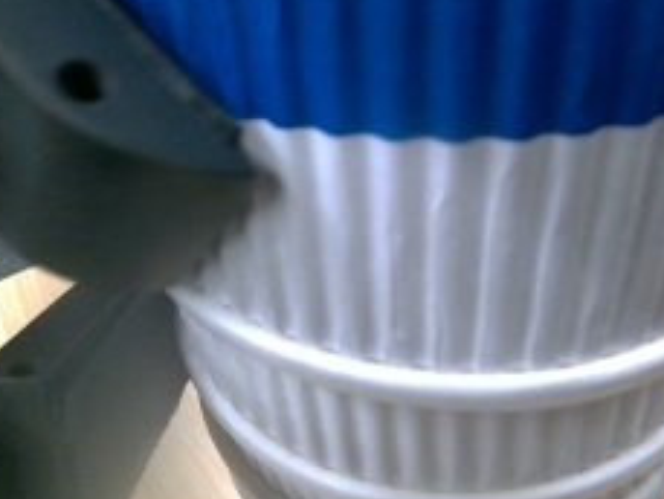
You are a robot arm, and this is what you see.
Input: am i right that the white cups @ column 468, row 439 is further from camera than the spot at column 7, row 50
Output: Yes.
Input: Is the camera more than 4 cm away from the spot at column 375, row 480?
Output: Yes.
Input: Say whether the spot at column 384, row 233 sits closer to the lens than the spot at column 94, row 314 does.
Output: Yes.
